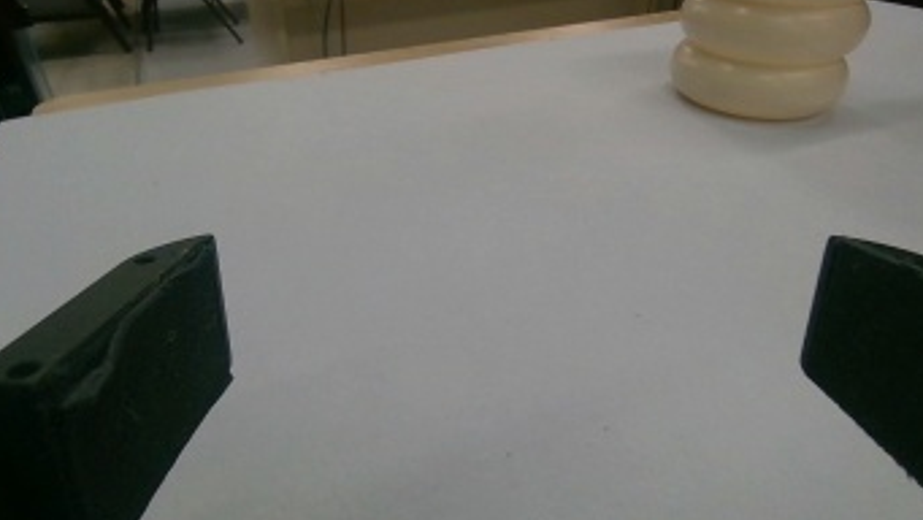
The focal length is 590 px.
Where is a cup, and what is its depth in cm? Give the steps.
Pixel: (783, 17)
Endpoints: (687, 3), (863, 32)
Size in the image = √((863 − 687)² + (32 − 3)²) = 178 px
Actual size ≈ 9.7 cm
Depth = focal length × actual size / size in the image = 590 × 9.7 / 178 = 32.2 cm
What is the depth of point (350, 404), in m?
0.175
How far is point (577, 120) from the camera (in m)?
0.359
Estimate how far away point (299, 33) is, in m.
1.529
